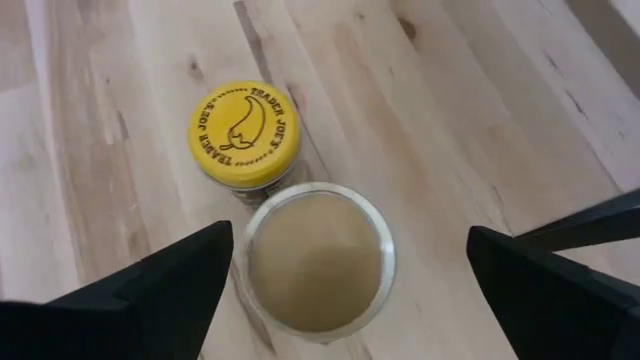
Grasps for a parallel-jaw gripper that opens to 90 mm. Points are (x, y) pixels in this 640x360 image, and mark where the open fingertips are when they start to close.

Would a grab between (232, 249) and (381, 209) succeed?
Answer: Yes

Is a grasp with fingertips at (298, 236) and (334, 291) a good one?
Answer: No

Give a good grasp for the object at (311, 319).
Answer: [[236, 299], [391, 225]]

